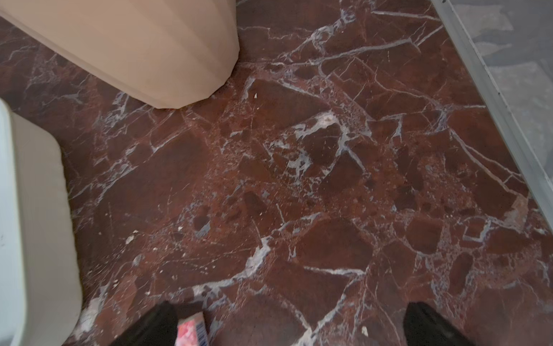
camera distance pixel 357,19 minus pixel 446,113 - 4.3 cm.
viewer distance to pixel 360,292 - 22.3 cm.
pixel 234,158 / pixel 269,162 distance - 4.0 cm.
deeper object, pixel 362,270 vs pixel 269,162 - Pixel 269,162.
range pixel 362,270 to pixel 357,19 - 28.2 cm.
